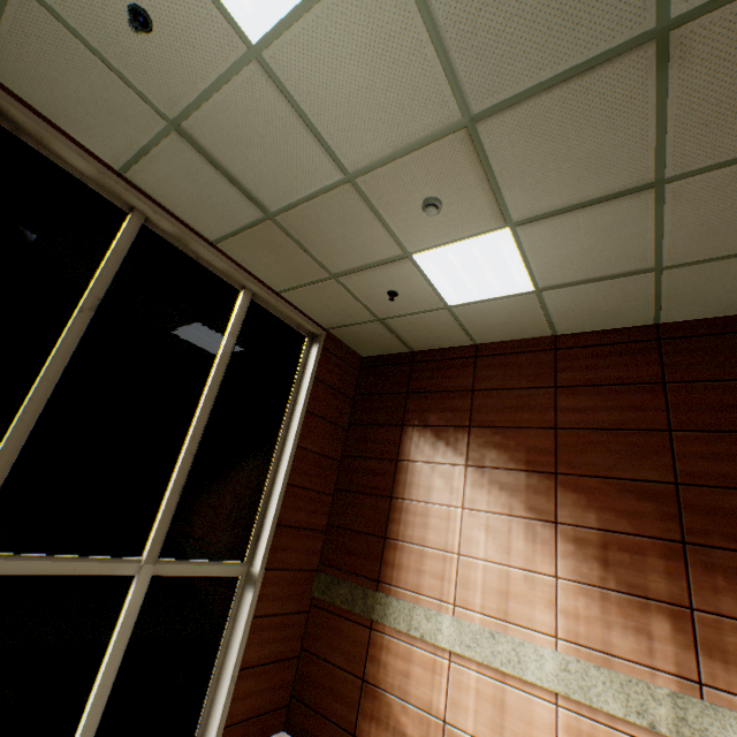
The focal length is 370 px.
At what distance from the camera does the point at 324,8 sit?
6.64ft

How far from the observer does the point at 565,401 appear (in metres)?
4.22

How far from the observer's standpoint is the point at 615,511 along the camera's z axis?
140 inches

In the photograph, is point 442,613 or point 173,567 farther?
point 442,613

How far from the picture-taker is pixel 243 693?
409 cm

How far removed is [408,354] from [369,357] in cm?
76

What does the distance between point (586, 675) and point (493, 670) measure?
0.83 m

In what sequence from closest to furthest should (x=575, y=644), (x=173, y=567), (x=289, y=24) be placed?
1. (x=289, y=24)
2. (x=575, y=644)
3. (x=173, y=567)

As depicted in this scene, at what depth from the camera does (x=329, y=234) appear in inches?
144

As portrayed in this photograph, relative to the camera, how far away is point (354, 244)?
3.74 meters

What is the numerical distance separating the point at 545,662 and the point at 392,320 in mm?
3936

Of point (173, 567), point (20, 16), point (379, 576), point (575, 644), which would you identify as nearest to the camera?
point (20, 16)

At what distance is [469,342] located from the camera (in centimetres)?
516

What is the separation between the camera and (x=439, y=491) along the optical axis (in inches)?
182

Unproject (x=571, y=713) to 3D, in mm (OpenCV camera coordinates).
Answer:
(1745, 2961, 3164)

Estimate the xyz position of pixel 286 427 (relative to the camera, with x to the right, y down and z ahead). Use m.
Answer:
(-1.13, 0.81, 5.06)

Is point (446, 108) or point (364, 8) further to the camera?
point (446, 108)

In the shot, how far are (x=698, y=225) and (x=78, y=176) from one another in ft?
17.0

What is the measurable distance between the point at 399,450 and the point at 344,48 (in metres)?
4.32

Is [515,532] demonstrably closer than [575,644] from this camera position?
No

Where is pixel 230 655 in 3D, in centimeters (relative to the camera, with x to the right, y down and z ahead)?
(-152, 317, 406)

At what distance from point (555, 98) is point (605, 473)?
3.34 m

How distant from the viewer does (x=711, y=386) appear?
139 inches
